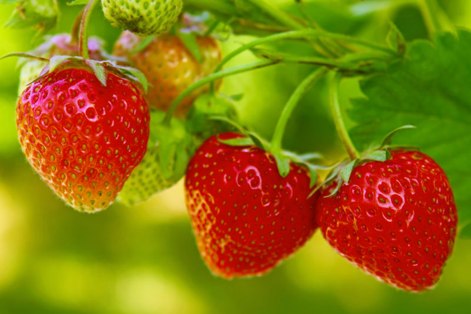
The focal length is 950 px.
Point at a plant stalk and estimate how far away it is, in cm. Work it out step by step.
Pixel: (340, 118)
Edges: (335, 73), (351, 159)
Apparent size = sqrt((351 - 335)**2 + (159 - 73)**2) = 87 px
True size ~ 2.3 cm
Depth = focal length * true size / apparent size = 950 * 2.3 / 87 = 25.1 cm
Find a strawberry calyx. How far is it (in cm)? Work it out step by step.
Pixel: (363, 158)
Edges: (311, 193), (414, 127)
Apparent size = sqrt((414 - 311)**2 + (193 - 127)**2) = 122 px
True size ~ 3.1 cm
Depth = focal length * true size / apparent size = 950 * 3.1 / 122 = 24.1 cm
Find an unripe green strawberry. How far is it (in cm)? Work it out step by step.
Pixel: (159, 161)
Edges: (132, 204), (182, 123)
Apparent size = sqrt((182 - 132)**2 + (204 - 123)**2) = 95 px
True size ~ 2.6 cm
Depth = focal length * true size / apparent size = 950 * 2.6 / 95 = 26.0 cm
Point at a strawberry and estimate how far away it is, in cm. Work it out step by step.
Pixel: (83, 133)
Edges: (60, 67), (107, 206)
Apparent size = sqrt((107 - 60)**2 + (206 - 67)**2) = 147 px
True size ~ 3.6 cm
Depth = focal length * true size / apparent size = 950 * 3.6 / 147 = 23.3 cm
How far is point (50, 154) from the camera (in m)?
0.232
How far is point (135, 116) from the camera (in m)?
0.233
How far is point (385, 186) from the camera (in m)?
0.238
